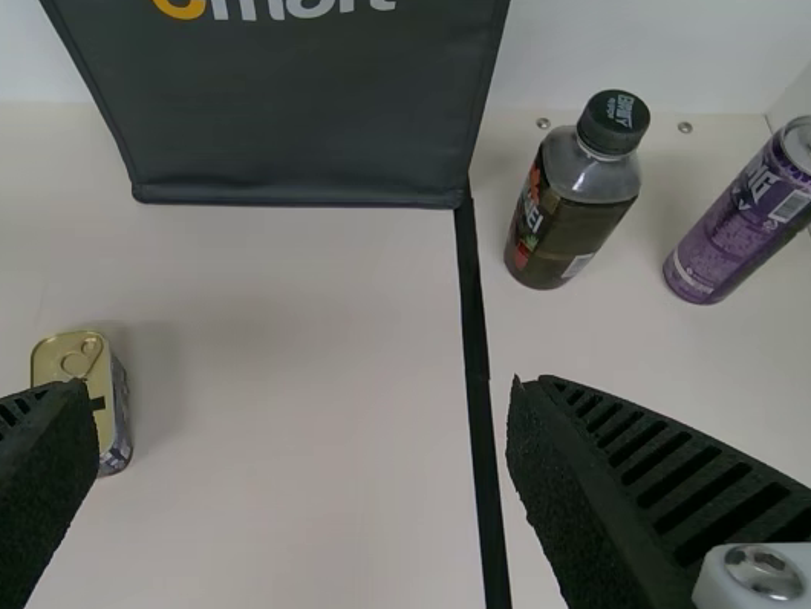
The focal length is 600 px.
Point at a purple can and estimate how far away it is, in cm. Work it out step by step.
Position in the image: (750, 219)
Endpoints: (730, 185), (792, 239)
Apparent size = sqrt((792 - 730)^2 + (239 - 185)^2) = 82 px
Physical size: about 5.6 cm
Depth = focal length * physical size / apparent size = 600 * 5.6 / 82 = 41.0 cm
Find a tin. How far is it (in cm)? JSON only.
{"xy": [109, 368], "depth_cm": 42.9}
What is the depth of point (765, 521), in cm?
7.2
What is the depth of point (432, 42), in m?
0.402
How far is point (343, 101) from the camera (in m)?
0.449
